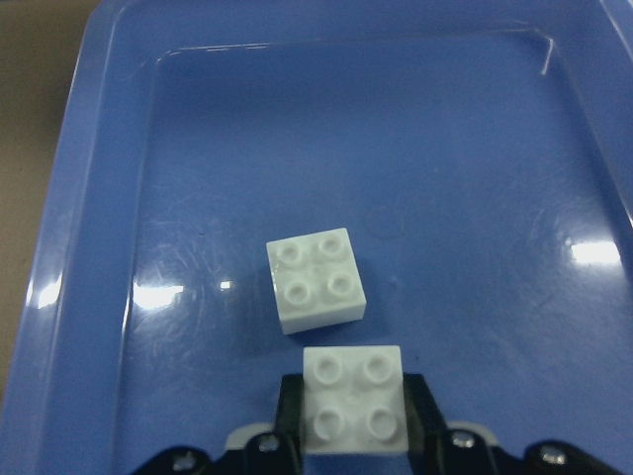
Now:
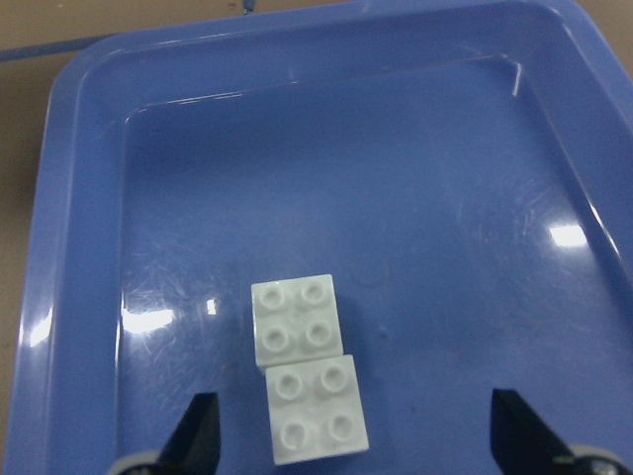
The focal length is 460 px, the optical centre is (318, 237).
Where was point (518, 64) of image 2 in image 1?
[551, 40]
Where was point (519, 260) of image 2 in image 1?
[536, 227]
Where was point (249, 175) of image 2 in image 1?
[273, 124]
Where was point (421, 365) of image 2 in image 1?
[429, 318]
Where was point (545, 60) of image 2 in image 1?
[579, 37]
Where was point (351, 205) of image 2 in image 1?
[372, 160]
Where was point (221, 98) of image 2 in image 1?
[251, 49]
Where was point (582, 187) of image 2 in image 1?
[605, 163]
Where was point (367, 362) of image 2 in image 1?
[376, 309]
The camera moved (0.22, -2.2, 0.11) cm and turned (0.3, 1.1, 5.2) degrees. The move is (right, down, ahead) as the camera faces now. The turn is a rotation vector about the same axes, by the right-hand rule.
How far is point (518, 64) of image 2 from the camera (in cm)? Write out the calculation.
Match in image 1: (551, 40)
Lens distortion: small
With the camera's turn undone = (551, 40) rotated by (-0.3, -1.1, -5.2) degrees = (521, 25)
Disparity in y = 25 - 64 = -39 px
Pixels from centre = 25 - 237 = -212 px
Depth = (focal length * move down - pixels from centre * move ahead) / disparity = (460 * (-2.2) - (-212) * 0.11) / (-39) = (-1012 - (-23.32)) / (-39) = -988.68 / (-39) = 25.4 cm
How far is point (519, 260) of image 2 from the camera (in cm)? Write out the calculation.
Match in image 1: (536, 227)
Lens distortion: small
With the camera's turn undone = (536, 227) rotated by (-0.3, -1.1, -5.2) degrees = (524, 210)
Disparity in y = 210 - 260 = -50 px
Pixels from centre = 210 - 237 = -27 px
Depth = (focal length * move down - pixels from centre * move ahead) / disparity = (460 * (-2.2) - (-27) * 0.11) / (-50) = (-1012 - (-2.97)) / (-50) = -1009.03 / (-50) = 20.2 cm
